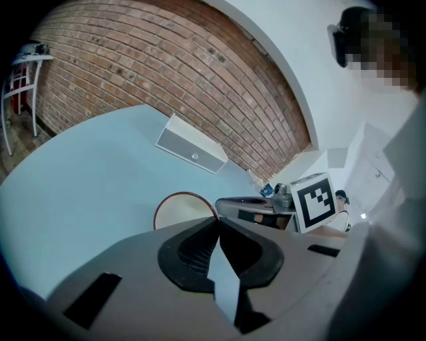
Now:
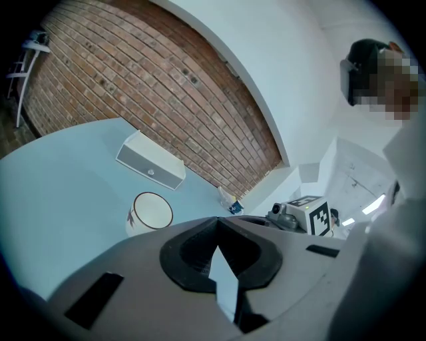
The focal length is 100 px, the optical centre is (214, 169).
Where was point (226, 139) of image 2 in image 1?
[257, 120]
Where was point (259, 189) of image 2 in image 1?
[287, 172]
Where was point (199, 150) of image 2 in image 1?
[230, 132]
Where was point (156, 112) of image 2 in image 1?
[184, 95]
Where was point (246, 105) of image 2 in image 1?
[277, 84]
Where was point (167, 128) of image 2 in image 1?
[197, 111]
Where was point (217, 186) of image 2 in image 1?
[246, 169]
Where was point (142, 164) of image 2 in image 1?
[185, 148]
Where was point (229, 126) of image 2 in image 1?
[260, 107]
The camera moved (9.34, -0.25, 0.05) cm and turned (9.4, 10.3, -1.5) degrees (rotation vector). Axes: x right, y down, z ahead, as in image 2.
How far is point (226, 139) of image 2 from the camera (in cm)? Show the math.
Same point in image 1: (257, 120)
Lens distortion: too large to triangulate
Depth by eye ≈ 68.6 cm
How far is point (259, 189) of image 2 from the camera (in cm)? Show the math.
Same point in image 1: (287, 172)
Lens distortion: too large to triangulate
Depth by eye ≈ 97.2 cm
